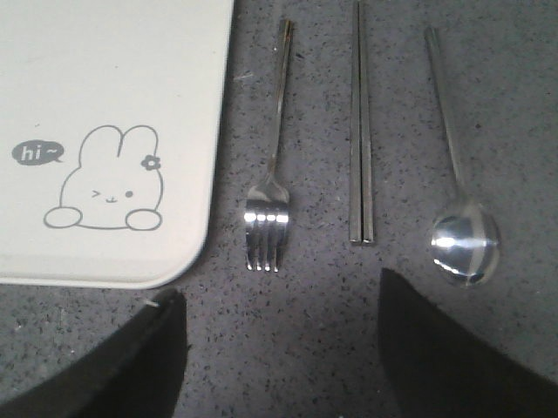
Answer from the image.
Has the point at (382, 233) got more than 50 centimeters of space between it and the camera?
No

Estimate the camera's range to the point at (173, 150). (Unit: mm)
About 266 millimeters

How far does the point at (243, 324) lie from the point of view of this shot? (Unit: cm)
About 22.4 centimeters

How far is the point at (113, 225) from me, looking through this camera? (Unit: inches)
About 9.7 inches

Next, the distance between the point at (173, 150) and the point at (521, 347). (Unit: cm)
About 21.9 centimeters

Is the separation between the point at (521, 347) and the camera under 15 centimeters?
No

